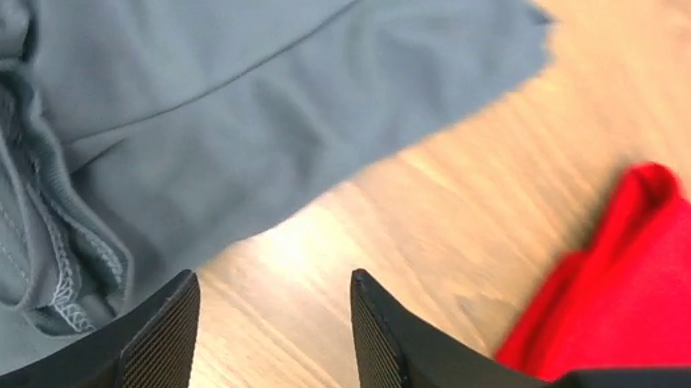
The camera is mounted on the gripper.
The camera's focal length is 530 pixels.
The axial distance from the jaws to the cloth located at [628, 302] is 4.7cm.
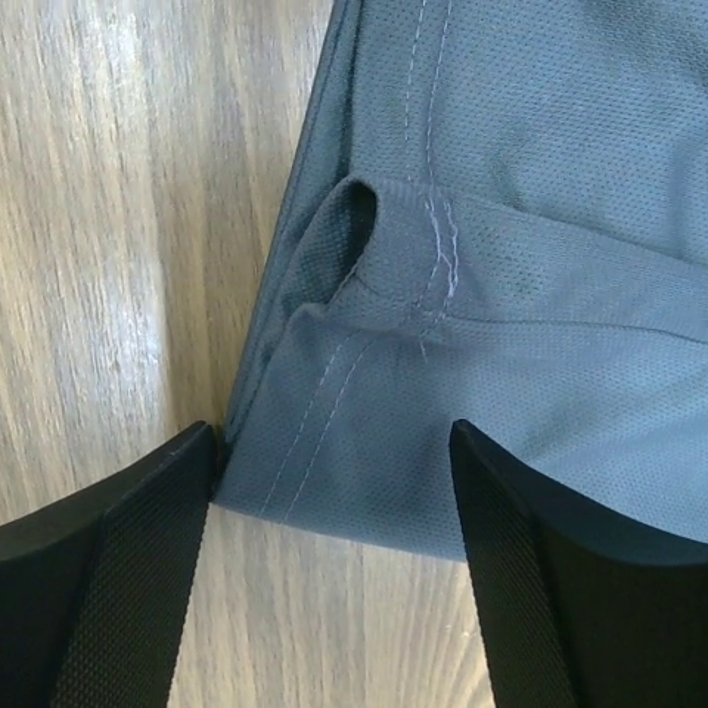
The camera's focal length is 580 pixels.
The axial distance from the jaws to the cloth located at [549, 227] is 2.6cm.
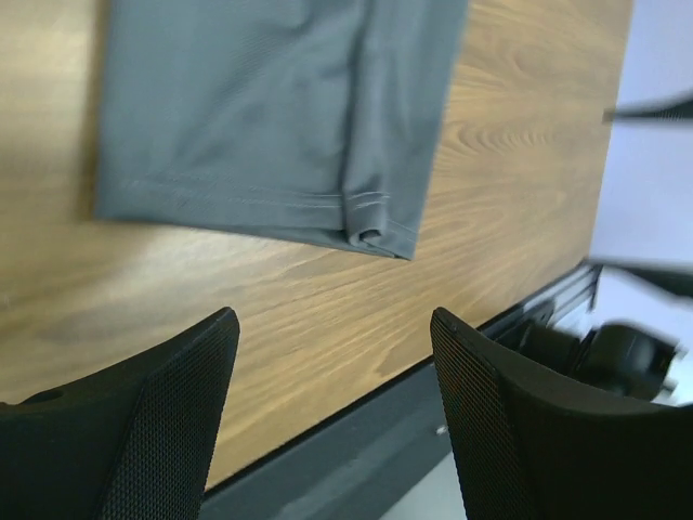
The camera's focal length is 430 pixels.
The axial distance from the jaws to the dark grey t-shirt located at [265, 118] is 9.7cm.
